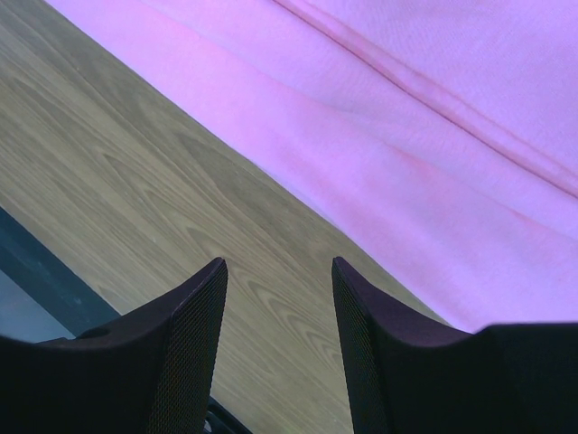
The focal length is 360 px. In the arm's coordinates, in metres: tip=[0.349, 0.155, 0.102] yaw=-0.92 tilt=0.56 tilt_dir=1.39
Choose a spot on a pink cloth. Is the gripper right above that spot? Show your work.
Pink cloth: pixel (418, 119)
Spot straight below the gripper: (332, 198)
Offset right in the picture ~ 0.042 m
Offset up in the picture ~ 0.048 m
Picture right, in the arm's axes = (cos(yaw), sin(yaw)) = (cos(-0.92), sin(-0.92)) = (0.606, -0.796)
Picture up, in the arm's axes = (-sin(yaw), cos(yaw)) = (0.796, 0.606)
Move = offset right * picture right + offset up * picture up = 0.042 * (0.606, -0.796) + 0.048 * (0.796, 0.606) = (0.064, -0.004) m
Target = tip + move = (0.349, 0.155) + (0.064, -0.004) = (0.413, 0.151) m
Distance to move = sqrt(0.064**2 + (-0.004)**2) = 0.064 m
Lined up (within 0.02 m)? 0.064 >= 0.02, so no
